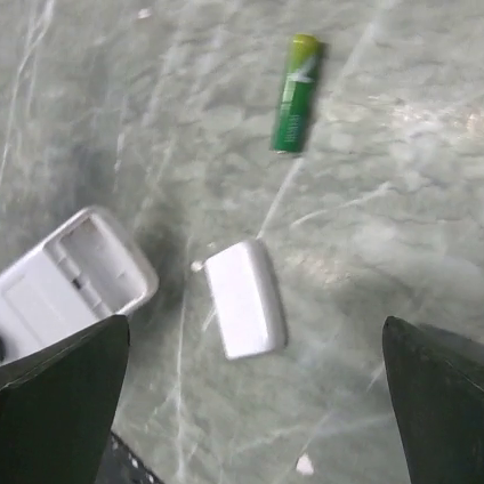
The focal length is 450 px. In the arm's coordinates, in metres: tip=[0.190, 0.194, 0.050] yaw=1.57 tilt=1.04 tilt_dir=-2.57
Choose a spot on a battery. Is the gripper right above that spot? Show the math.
Battery: at (305, 48)
Spot straight below the gripper: (326, 313)
Error right in the picture ≈ -0.003 m
Error up in the picture ≈ 0.101 m
Picture right, in the arm's axes = (cos(yaw), sin(yaw)) = (cos(1.57), sin(1.57)) = (0.001, 1.000)
Picture up, in the arm's axes = (-sin(yaw), cos(yaw)) = (-1.000, 0.001)
Move = error right * picture right + error up * picture up = -0.003 * (0.001, 1.000) + 0.101 * (-1.000, 0.001) = (-0.101, -0.003) m
Goal = tip + move = (0.190, 0.194) + (-0.101, -0.003) = (0.089, 0.191) m
Length of the move = sqrt((-0.101)^2 + (-0.003)^2) = 0.101 m
Lined up (within 0.02 m)? 0.101 >= 0.02, so no
